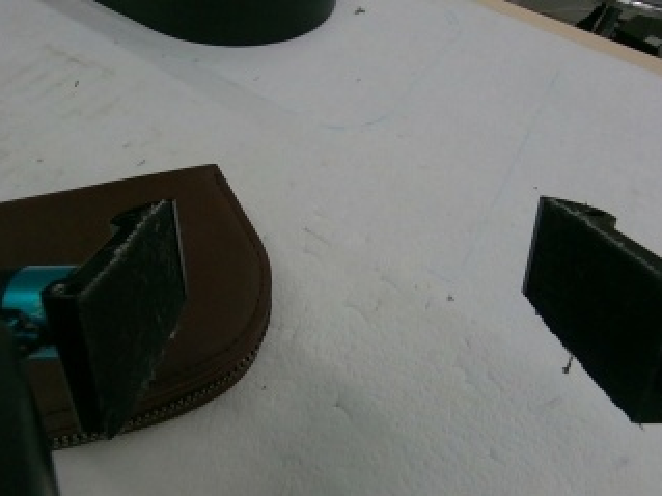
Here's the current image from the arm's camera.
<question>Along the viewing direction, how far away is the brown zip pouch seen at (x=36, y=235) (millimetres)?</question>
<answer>146 mm</answer>
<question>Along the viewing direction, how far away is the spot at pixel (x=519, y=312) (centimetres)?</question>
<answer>18.2 cm</answer>
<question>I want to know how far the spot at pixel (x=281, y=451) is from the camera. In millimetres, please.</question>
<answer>140 mm</answer>
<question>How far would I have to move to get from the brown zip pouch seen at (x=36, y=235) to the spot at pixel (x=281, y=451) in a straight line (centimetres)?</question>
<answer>10.6 cm</answer>
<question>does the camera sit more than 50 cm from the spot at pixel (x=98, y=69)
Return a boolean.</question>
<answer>false</answer>
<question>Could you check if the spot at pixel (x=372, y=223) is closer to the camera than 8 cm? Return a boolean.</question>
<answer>false</answer>
